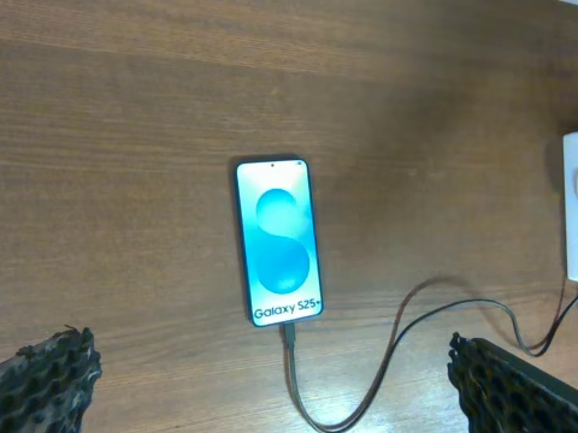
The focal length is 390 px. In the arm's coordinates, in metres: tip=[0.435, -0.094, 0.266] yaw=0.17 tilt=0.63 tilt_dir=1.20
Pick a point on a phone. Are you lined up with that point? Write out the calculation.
Phone: at (279, 254)
Going straight down, the gripper lands at: (174, 275)
Offset right in the picture ≈ 0.099 m
Offset up in the picture ≈ 0.020 m
Picture right, in the arm's axes = (cos(yaw), sin(yaw)) = (cos(0.17), sin(0.17)) = (0.986, 0.169)
Picture up, in the arm's axes = (-sin(yaw), cos(yaw)) = (-0.169, 0.986)
Move = offset right × picture right + offset up × picture up = 0.099 × (0.986, 0.169) + 0.020 × (-0.169, 0.986) = (0.094, 0.036) m
New position = tip + move = (0.435, -0.094) + (0.094, 0.036) = (0.529, -0.058) m
Distance to move = √(0.094² + 0.036²) = 0.101 m
Lined up (within 0.02 m)? 0.101 ≥ 0.02, so no
